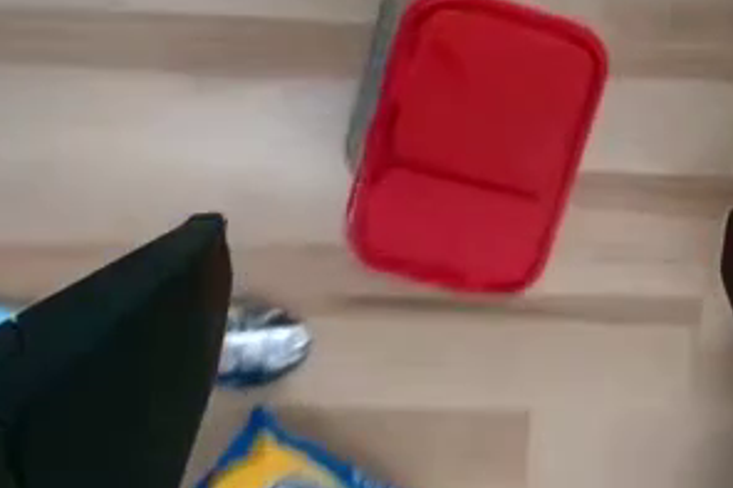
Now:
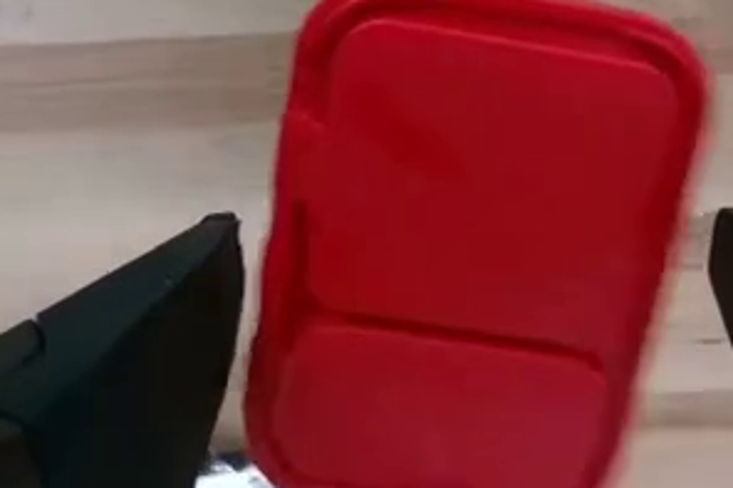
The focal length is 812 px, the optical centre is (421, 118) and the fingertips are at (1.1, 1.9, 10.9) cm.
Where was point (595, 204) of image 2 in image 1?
[547, 115]
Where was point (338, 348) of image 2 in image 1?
[404, 182]
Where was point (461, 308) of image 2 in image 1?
[472, 166]
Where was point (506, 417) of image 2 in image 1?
[488, 231]
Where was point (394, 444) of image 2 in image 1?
[426, 239]
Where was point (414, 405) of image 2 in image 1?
[440, 219]
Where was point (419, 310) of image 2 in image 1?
[450, 165]
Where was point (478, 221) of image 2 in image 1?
[486, 118]
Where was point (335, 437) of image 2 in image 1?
[396, 231]
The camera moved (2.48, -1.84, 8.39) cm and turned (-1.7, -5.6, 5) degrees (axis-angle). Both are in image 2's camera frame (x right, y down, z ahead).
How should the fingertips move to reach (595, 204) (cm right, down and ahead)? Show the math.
Match in image 1: (547, 115)
Lens distortion: small
Without the rotation = (547, 115) rotated by (1.7, 5.6, -5) degrees = (628, 76)
Shift in y = 76 − 204 = -128 px
Pixels from centre = 76 − 118 = -42 px
Depth = (focal length × move down − pixels from centre × move ahead) / shift = (812 × (-1.84) − (-42) × 8.39) / (-128) = (-1494.08 − (-352.38)) / (-128) = -1141.7 / (-128) = 8.9 cm
Right of the camera = (x − centre x) × depth / focal length = (595 − 421) × 8.9 / 812 = 1.9 cm
Down from the camera = (y − centre y) × depth / focal length = (204 − 118) × 8.9 / 812 = 0.9 cm
From the fingertips = (right, down, depth) − fingertips = (1.9, 0.9, 8.9) − (1.1, 1.9, 10.9) = (0.8, -1.0, -2.0) cm
If I closed now, would that point be between the fingertips? maybe
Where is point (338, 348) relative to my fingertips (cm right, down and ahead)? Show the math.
Match in image 1: (404, 182)
Lens distortion: small
Without the rotation = (404, 182) rotated by (1.7, 5.6, -5) degrees = (488, 156)
Shift in y = 156 − 348 = -192 px
Pixels from centre = 156 − 118 = 38 px
Depth = (focal length × move down − pixels from centre × move ahead) / shift = (812 × (-1.84) − 38 × 8.39) / (-192) = (-1494.08 − 318.82) / (-192) = -1812.9 / (-192) = 9.4 cm
Right of the camera = (x − centre x) × depth / focal length = (338 − 421) × 9.4 / 812 = -1.0 cm
Down from the camera = (y − centre y) × depth / focal length = (348 − 118) × 9.4 / 812 = 2.7 cm
From the fingertips = (right, down, depth) − fingertips = (-1.0, 2.7, 9.4) − (1.1, 1.9, 10.9) = (-2.1, 0.8, -1.5) cm
If I closed now, would that point be between the fingertips? maybe
